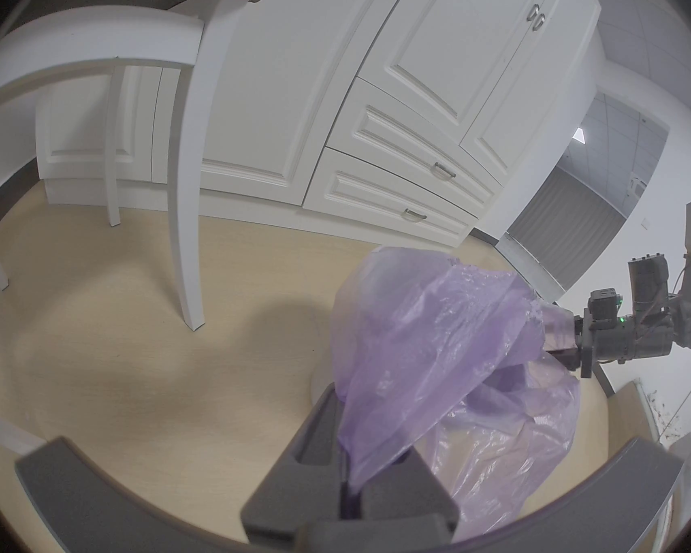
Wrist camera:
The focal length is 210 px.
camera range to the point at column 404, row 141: 50.5 centimetres
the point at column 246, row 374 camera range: 28.9 centimetres
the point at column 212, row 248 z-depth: 43.7 centimetres
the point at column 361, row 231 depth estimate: 72.5 centimetres
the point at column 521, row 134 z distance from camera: 56.2 centimetres
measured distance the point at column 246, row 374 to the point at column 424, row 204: 72.4 centimetres
